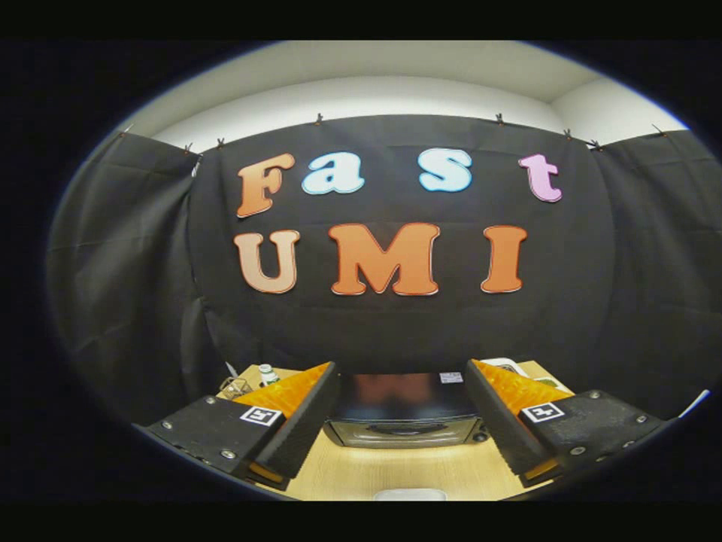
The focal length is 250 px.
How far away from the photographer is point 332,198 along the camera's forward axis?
859 mm

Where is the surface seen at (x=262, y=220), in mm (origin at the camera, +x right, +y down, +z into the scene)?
(-406, -236, 929)

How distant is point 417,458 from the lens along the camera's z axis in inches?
14.73

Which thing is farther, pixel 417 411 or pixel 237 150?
pixel 237 150

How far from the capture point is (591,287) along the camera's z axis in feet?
2.266

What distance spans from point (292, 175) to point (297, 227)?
0.800ft

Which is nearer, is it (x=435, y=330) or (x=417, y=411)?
(x=417, y=411)

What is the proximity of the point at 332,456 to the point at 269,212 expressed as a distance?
0.950m

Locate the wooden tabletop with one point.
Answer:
(402, 470)

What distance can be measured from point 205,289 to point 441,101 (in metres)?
1.429

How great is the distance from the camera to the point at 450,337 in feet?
2.829

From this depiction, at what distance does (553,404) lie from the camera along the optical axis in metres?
0.060

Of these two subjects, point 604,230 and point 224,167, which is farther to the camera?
point 224,167

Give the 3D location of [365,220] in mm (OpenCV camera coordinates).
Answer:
(11, -204, 849)

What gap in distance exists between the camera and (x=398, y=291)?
0.870 metres

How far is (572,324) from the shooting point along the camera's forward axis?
2.421 feet

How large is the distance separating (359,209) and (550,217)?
0.725 meters

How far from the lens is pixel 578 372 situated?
0.744 m
